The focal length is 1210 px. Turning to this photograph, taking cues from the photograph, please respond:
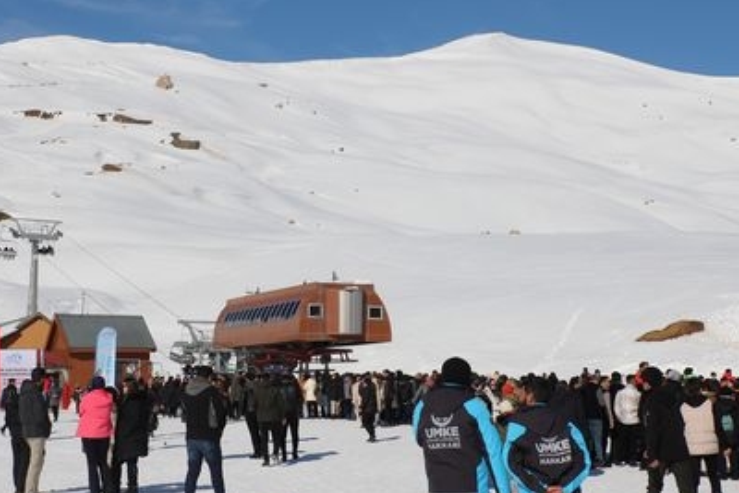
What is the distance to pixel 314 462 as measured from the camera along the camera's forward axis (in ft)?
66.6

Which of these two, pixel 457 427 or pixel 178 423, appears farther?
pixel 178 423

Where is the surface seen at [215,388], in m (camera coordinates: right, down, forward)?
(-1.68, 1.55, 13.13)

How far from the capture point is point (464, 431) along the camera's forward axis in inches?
302

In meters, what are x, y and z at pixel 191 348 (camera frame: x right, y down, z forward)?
(-7.29, 4.16, 49.36)

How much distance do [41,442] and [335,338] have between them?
80.7 feet

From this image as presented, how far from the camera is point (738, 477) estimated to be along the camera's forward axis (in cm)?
1741

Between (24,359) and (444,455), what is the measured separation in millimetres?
30026

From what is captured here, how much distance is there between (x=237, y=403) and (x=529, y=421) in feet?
76.7

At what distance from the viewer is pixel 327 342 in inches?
1541

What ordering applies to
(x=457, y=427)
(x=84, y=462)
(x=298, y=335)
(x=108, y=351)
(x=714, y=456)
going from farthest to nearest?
(x=298, y=335), (x=108, y=351), (x=84, y=462), (x=714, y=456), (x=457, y=427)

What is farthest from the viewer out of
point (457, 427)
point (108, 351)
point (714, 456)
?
point (108, 351)

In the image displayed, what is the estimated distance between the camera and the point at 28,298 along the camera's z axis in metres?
55.3

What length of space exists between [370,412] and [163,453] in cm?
456

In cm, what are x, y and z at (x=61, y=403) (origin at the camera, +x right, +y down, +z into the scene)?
(-1059, 541, 4146)

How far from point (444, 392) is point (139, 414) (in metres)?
8.10

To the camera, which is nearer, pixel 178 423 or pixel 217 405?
pixel 217 405

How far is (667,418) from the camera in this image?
35.7 ft

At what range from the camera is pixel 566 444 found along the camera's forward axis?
7583 mm

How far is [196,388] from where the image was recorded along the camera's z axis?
13.1 metres

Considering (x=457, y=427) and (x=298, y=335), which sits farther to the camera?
(x=298, y=335)

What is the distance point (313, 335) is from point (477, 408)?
30.8m

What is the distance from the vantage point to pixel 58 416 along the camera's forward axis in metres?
34.5
